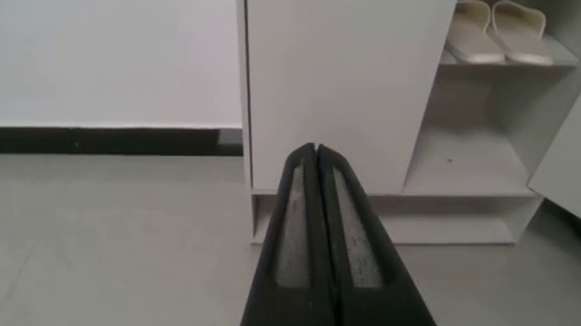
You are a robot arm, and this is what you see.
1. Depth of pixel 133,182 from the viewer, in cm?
84.4cm.
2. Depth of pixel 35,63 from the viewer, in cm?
77.6cm.
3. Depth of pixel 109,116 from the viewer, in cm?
85.6cm.
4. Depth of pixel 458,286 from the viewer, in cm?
70.8cm.
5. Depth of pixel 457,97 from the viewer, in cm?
85.5cm.
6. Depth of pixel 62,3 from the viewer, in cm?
71.0cm.
